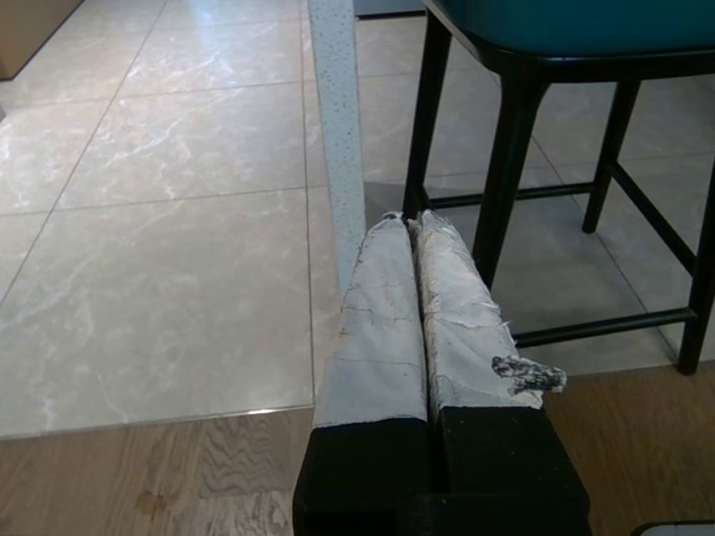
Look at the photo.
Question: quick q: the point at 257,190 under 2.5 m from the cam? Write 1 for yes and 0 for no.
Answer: 1

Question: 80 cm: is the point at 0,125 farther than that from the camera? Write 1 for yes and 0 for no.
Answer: 1

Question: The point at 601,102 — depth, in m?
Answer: Looks like 1.614 m.

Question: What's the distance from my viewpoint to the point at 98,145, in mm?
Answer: The point at 98,145 sits about 1561 mm away.

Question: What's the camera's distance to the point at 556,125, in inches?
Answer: That's 60.2 in.

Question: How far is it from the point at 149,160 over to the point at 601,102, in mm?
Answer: ~1326 mm

